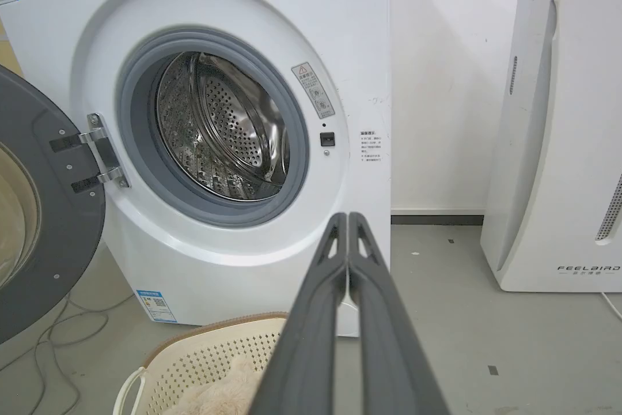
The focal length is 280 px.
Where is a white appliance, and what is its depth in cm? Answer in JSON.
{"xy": [222, 95], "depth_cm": 82.2}
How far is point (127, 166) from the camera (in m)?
0.52
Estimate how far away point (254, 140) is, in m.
0.86
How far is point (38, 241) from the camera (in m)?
0.43
